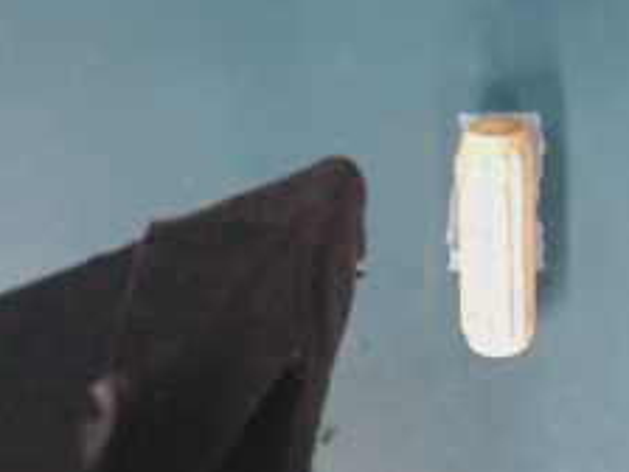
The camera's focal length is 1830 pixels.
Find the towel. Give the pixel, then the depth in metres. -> No towel in view, so I can't say.
